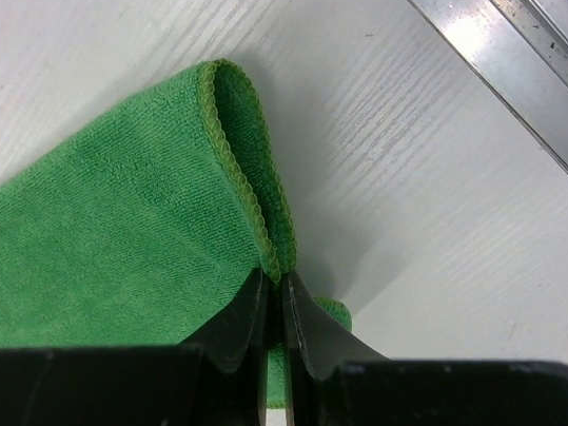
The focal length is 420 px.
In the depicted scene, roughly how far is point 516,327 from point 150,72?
20.4 cm

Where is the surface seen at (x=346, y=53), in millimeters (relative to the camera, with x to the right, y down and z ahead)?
(23, -58, 154)

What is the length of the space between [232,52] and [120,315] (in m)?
0.13

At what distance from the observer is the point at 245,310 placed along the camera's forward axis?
0.329 ft

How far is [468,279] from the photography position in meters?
0.19

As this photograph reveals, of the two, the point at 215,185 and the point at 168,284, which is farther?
the point at 168,284

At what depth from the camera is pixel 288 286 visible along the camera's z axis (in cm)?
12.0

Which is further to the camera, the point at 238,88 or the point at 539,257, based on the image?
the point at 539,257

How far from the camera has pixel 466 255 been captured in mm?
186

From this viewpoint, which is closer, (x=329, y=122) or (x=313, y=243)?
(x=329, y=122)

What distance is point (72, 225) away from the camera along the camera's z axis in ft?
0.58

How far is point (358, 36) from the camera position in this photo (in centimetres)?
15.1

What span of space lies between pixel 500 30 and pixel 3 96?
0.19 m

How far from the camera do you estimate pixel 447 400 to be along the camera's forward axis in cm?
3.1

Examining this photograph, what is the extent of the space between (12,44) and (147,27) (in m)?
0.05

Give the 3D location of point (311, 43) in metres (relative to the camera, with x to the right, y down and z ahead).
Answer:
(0.010, -0.061, 0.153)

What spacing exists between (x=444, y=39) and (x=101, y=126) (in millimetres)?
130

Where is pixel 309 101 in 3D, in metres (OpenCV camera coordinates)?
(0.010, -0.043, 0.161)

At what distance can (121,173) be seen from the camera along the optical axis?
6.50 inches

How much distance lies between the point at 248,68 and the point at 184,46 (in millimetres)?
24

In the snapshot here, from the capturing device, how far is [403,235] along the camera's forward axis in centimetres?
18.3
